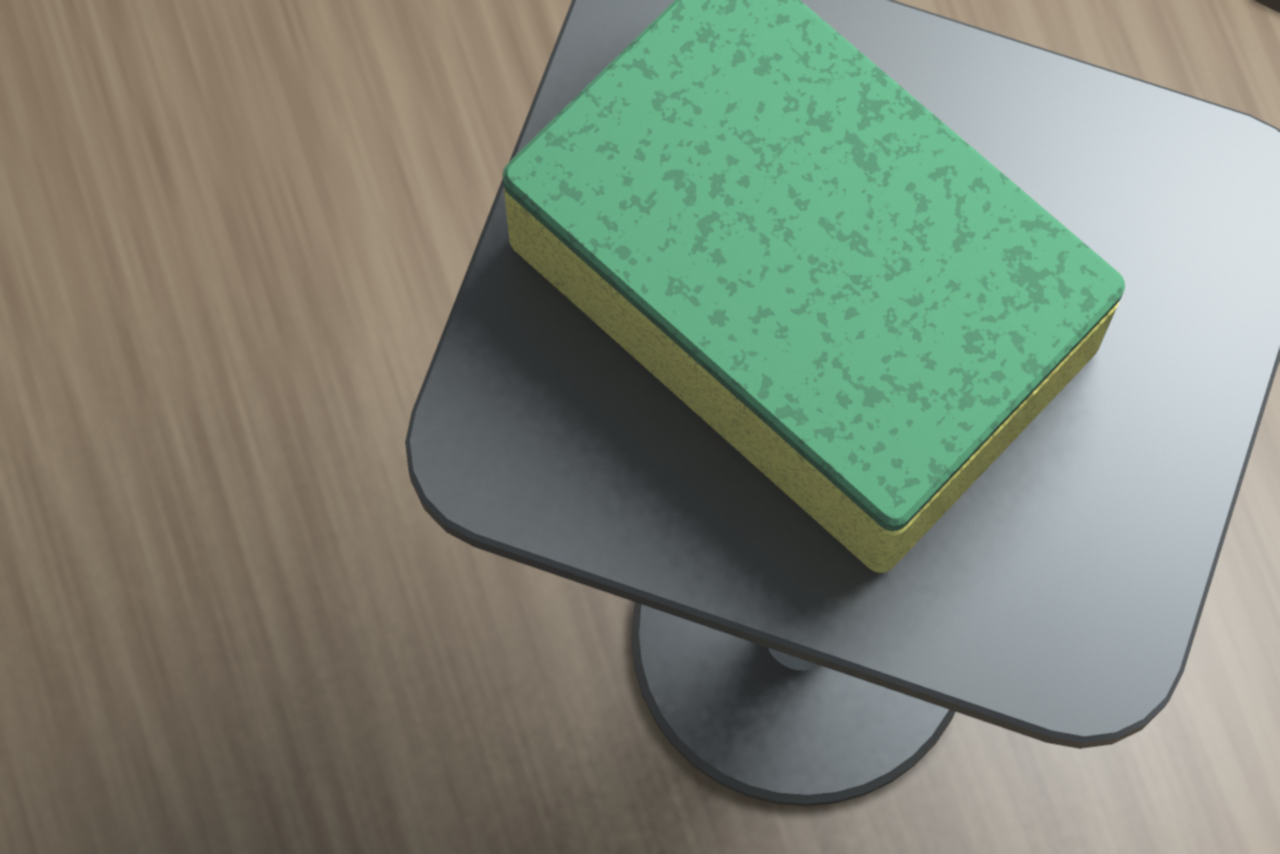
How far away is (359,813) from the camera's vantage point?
855 mm

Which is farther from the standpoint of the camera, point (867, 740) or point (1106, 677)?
point (867, 740)

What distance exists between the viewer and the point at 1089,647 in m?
0.596

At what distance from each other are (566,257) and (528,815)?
296 mm

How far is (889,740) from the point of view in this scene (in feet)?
2.799

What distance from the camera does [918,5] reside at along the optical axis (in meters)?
0.924

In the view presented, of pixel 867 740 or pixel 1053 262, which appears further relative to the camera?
pixel 867 740

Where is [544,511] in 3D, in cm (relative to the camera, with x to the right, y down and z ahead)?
(-1.8, 1.6, 60.4)

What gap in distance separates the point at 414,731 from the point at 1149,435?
12.17 inches

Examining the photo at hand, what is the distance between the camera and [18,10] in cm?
92.4

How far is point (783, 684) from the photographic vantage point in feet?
2.814

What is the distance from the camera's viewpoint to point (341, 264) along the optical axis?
0.901 meters

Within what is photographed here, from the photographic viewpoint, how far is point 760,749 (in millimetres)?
852

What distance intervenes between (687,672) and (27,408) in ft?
0.649

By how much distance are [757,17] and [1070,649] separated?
13.1cm

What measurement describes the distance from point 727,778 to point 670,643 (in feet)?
0.130

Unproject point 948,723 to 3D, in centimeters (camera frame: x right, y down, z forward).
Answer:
(8.2, 7.9, 85.6)

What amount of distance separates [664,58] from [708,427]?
0.071 meters

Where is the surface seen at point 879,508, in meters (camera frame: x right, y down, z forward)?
(0.042, 0.014, 0.566)

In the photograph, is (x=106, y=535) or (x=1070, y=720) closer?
(x=1070, y=720)

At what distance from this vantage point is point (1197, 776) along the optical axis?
85.9 centimetres
